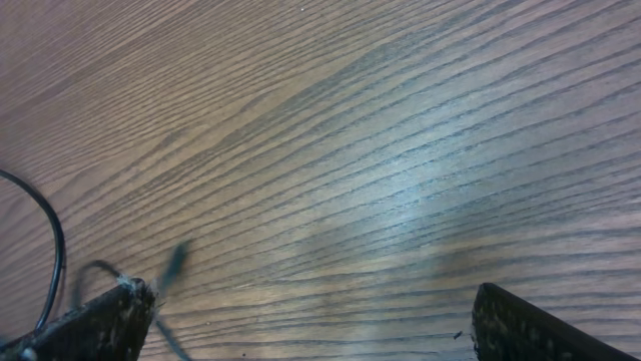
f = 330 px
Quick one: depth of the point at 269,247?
roughly 20 cm
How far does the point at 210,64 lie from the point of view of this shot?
roughly 24 cm
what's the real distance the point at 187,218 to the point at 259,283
roughly 7 cm
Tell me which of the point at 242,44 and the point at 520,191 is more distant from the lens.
the point at 242,44
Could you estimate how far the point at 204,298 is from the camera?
roughly 21 cm
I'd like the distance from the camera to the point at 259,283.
roughly 20 cm
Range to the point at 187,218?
roughly 23 cm
